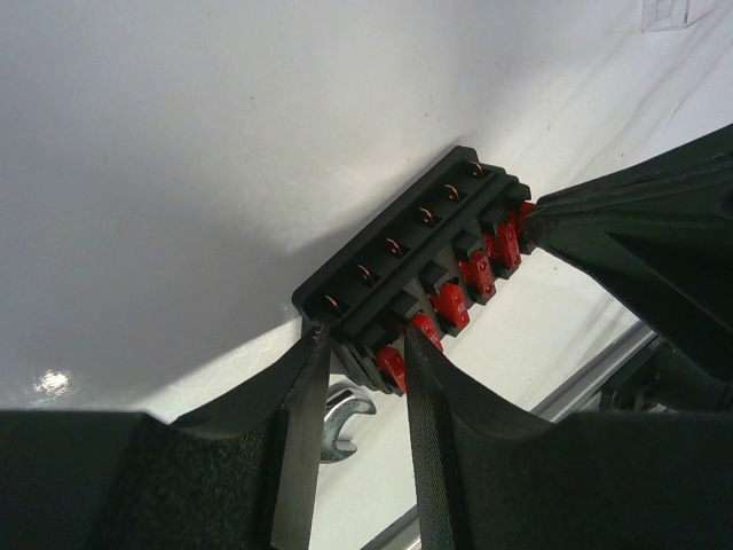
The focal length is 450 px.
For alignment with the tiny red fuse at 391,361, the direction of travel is right.
